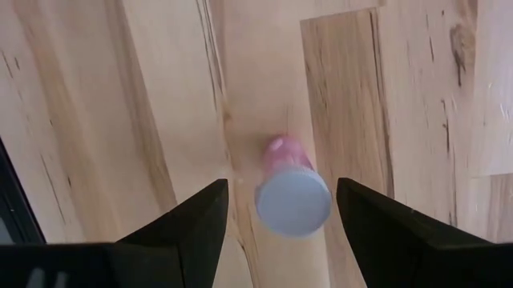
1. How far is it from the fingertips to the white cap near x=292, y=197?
0.018 meters in a straight line.
